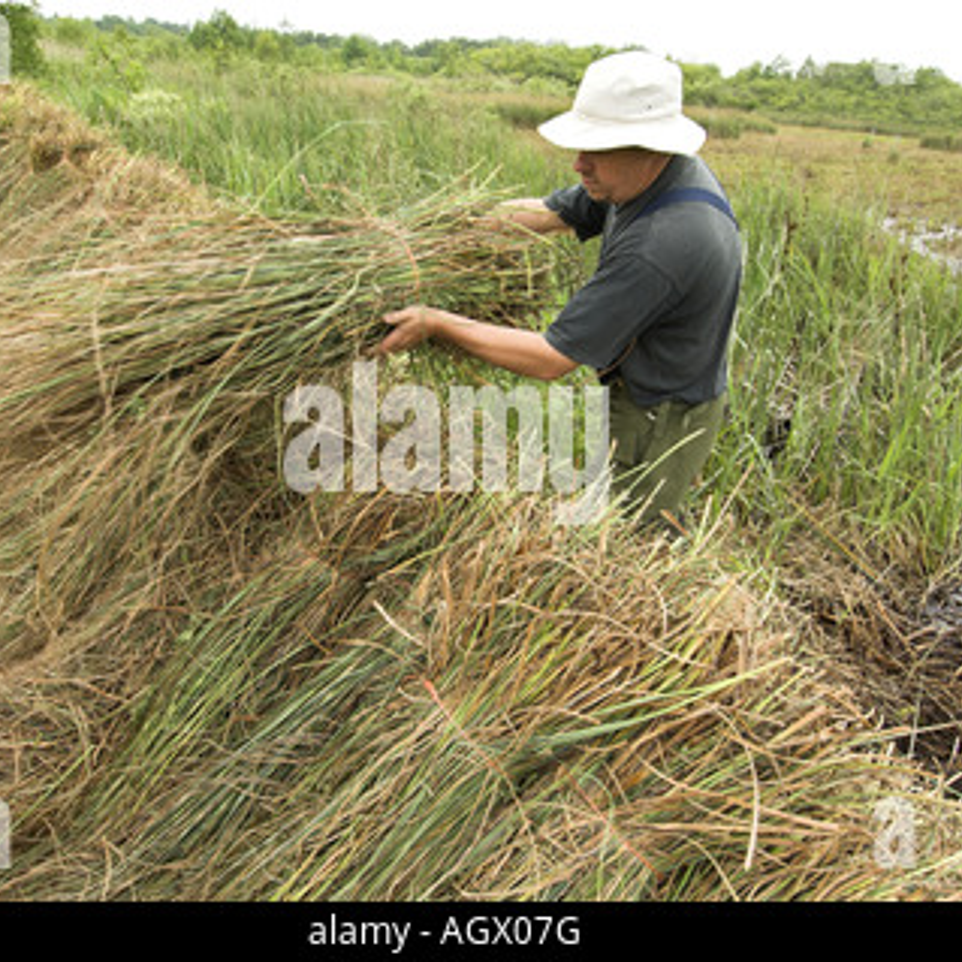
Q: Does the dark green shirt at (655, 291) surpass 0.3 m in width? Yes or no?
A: Yes
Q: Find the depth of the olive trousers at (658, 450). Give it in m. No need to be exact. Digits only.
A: 2.1
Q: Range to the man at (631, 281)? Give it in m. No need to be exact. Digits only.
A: 1.8
